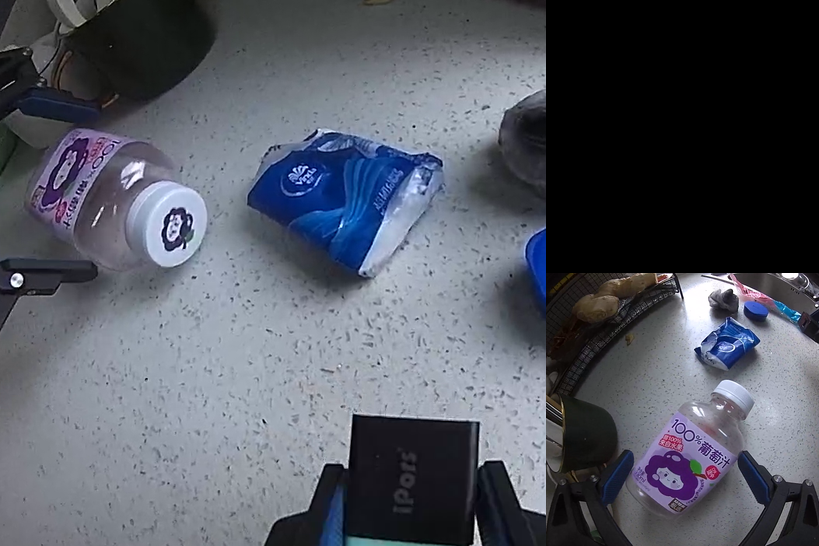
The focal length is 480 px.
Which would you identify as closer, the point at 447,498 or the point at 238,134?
the point at 447,498

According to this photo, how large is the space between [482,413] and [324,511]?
8.7 centimetres

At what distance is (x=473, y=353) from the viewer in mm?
156

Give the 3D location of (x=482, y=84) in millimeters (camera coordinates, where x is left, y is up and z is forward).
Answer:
(-94, 96, 199)

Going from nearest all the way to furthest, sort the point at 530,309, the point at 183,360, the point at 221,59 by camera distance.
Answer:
1. the point at 530,309
2. the point at 183,360
3. the point at 221,59

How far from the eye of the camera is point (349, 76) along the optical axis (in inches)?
9.41

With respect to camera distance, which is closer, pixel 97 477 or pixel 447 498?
pixel 447 498

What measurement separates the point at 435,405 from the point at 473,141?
11.7cm

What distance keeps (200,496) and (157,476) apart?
0.089ft

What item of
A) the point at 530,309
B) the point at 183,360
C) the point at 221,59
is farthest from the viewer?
the point at 221,59

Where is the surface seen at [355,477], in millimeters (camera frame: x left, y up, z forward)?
(-17, -46, 98)

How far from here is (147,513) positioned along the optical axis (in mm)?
198

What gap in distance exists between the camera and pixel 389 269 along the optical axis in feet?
0.604

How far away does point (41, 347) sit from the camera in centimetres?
28.0

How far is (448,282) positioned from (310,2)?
0.231 m

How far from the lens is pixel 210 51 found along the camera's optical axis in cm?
31.3

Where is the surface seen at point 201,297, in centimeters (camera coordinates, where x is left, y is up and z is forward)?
(3.5, -1.1, 22.5)

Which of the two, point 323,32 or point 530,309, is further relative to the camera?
point 323,32

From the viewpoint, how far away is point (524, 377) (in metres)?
0.144

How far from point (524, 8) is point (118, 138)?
231 millimetres

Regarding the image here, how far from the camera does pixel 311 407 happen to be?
178 millimetres

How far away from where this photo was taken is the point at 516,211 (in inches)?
6.63

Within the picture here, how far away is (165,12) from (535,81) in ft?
0.746
